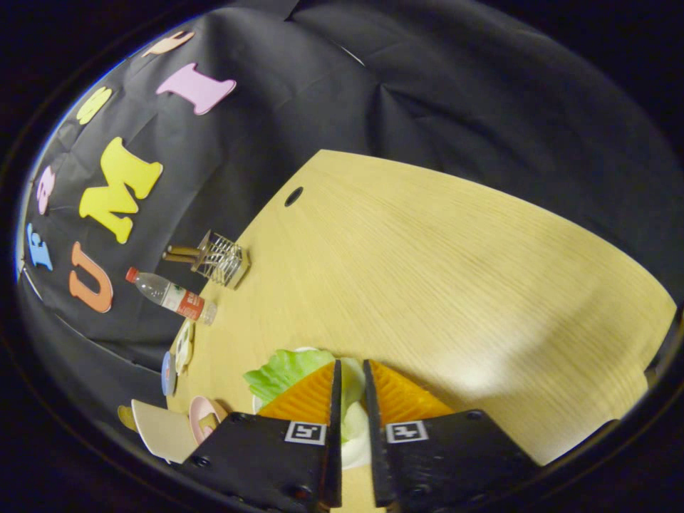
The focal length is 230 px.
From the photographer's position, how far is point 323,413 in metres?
0.076

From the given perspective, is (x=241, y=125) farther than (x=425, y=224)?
Yes

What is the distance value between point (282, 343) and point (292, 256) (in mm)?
142

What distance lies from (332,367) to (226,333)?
1.063 feet

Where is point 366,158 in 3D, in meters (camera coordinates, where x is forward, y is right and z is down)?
(0.348, 0.038, -0.187)

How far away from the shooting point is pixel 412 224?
0.672 feet

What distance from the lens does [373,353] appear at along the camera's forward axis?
16.1 centimetres

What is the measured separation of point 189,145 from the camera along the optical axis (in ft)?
1.721

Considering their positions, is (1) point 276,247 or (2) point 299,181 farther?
(2) point 299,181

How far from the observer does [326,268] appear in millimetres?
257

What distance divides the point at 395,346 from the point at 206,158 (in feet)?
2.556

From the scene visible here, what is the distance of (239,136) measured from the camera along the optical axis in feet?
1.914

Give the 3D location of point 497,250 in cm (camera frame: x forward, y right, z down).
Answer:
(13.5, 10.9, -0.5)

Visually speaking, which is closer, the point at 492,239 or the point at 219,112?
the point at 492,239

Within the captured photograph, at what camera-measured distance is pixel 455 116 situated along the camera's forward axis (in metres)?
0.496

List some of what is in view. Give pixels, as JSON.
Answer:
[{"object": "wire-rack toaster", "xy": [221, 258]}, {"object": "leafy greens", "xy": [286, 372]}, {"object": "clear plastic bottle", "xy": [170, 296]}, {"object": "beige plate", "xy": [164, 428]}, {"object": "blue dish", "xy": [169, 372]}, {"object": "pink dish", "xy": [204, 412]}]

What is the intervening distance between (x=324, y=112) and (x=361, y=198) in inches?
22.95

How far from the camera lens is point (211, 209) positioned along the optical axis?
2.215 feet
